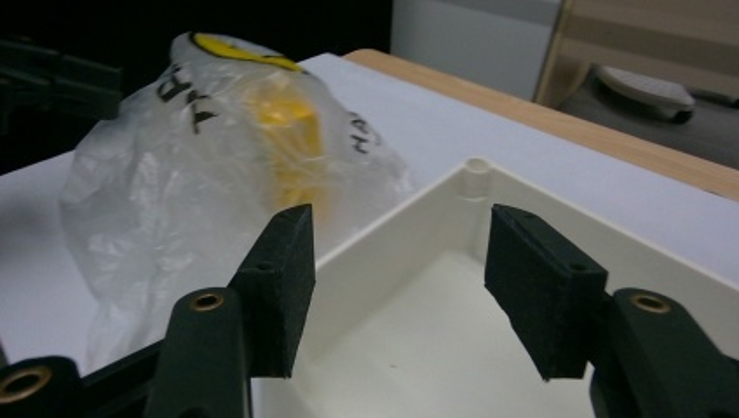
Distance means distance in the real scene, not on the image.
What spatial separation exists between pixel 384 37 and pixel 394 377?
1.49 m

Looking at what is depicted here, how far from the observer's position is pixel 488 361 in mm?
243

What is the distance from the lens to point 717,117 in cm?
157.8

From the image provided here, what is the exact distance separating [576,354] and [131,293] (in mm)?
294

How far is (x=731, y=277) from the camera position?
0.938ft

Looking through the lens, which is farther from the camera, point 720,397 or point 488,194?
point 488,194

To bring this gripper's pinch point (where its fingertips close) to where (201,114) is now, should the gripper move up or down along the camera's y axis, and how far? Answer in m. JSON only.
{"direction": "up", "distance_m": 0.072}

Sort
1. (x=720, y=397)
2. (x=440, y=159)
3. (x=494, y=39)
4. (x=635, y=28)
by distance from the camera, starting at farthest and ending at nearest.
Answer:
(x=494, y=39)
(x=635, y=28)
(x=440, y=159)
(x=720, y=397)

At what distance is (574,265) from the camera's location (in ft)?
0.23

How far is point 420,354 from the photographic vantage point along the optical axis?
24.7 cm

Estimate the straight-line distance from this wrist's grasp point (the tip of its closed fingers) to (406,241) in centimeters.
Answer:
14.3

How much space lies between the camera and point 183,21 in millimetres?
906

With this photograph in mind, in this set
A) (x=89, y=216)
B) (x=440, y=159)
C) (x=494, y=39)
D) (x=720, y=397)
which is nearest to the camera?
(x=720, y=397)

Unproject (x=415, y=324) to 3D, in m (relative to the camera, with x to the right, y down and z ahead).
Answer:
(0.032, 0.081, 0.263)

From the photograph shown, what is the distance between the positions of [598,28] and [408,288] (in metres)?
1.36

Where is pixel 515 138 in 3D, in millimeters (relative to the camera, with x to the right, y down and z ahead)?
(167, -80, 431)

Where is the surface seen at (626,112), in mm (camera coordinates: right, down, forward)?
(1117, -417, 1630)

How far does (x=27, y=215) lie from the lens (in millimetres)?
348

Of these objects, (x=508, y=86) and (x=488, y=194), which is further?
(x=508, y=86)

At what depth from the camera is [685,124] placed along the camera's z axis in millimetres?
1541

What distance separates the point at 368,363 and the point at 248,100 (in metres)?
0.20

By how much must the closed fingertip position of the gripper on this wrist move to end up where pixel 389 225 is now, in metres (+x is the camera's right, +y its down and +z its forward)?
(0.004, 0.004, 0.118)

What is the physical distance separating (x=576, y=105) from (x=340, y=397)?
1828mm

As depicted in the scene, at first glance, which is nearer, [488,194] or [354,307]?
[354,307]

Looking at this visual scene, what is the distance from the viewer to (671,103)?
1536 millimetres

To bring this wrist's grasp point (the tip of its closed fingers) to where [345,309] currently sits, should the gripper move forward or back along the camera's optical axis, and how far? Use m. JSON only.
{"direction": "forward", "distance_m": 0.128}

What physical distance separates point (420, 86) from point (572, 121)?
214 mm
